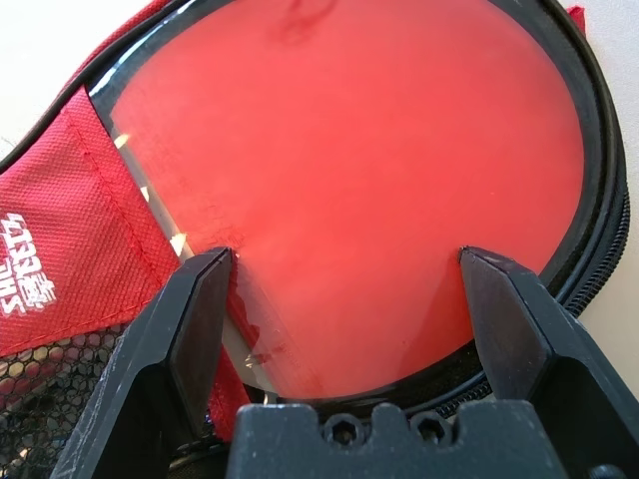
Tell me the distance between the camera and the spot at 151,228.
0.116 meters
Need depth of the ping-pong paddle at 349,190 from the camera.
0.125 meters
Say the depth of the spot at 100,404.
0.066 meters
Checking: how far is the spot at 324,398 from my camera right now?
0.110 meters
